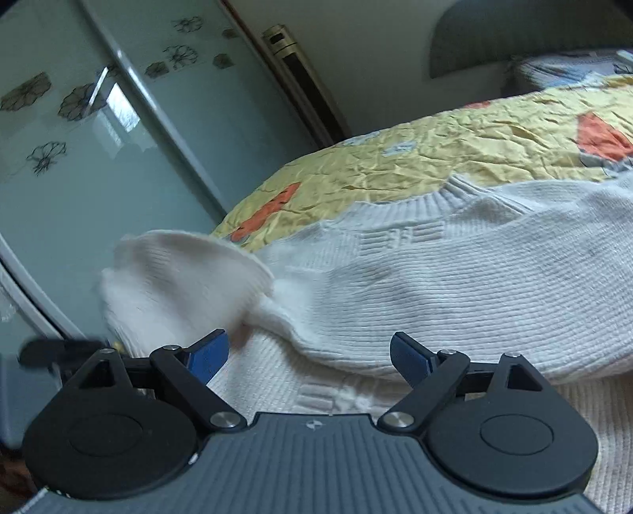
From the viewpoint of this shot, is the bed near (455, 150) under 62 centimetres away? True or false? True
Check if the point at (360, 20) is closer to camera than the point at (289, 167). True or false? False
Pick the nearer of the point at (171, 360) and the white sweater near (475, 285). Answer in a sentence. That would be the point at (171, 360).
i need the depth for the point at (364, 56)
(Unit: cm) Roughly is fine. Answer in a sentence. It's about 110 centimetres away.
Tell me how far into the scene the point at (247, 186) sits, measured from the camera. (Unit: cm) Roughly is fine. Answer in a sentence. It's roughly 114 centimetres from the lens.
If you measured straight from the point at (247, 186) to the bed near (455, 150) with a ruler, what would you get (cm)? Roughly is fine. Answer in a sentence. It comes to 92 centimetres.
